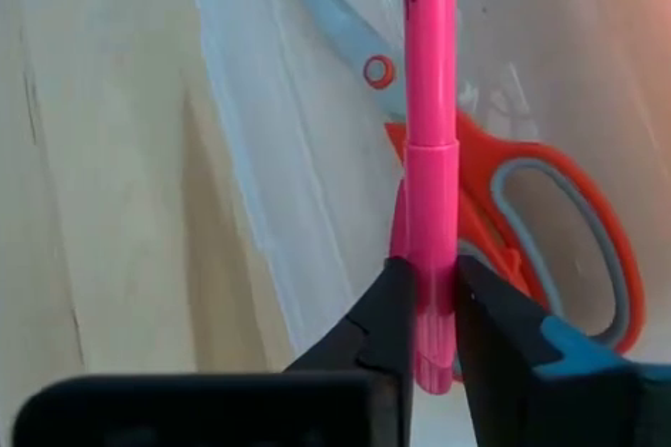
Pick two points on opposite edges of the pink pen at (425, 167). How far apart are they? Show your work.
Physical size: about 1.1 cm
Edge pixels: (405, 167), (458, 167)
Size in pixels = 458 - 405 = 53 px
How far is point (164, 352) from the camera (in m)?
0.182
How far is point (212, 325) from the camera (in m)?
0.178
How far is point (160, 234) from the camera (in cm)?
18.5
